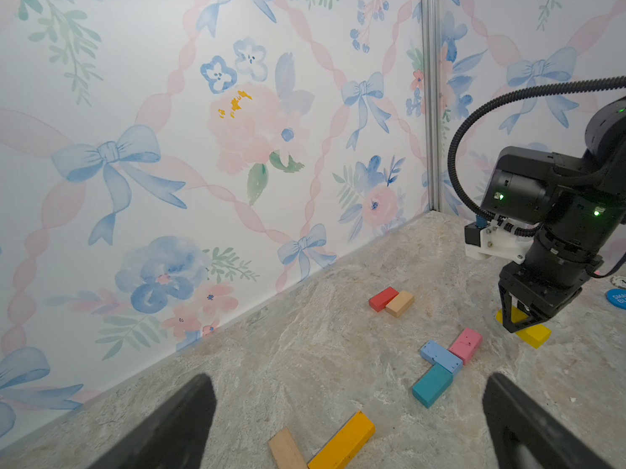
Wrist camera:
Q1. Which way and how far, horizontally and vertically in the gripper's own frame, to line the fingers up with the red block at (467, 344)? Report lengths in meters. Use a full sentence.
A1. In the gripper frame, pointing the fingers straight at the red block at (467, 344) calls for a shift of 0.190 m to the right and 0.284 m down.

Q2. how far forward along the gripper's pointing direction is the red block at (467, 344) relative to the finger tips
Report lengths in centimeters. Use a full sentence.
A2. The red block at (467, 344) lies ahead of the gripper tips, along the gripper axis, by 26.5 cm.

